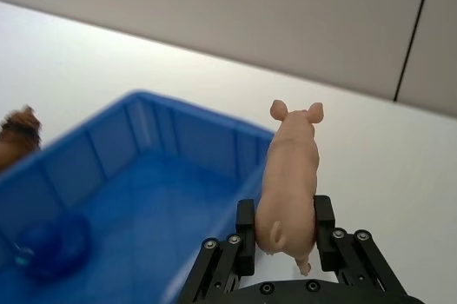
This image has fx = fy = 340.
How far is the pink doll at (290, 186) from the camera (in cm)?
17.0
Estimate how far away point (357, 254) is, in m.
0.143
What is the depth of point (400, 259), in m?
0.289
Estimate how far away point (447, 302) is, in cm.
26.0
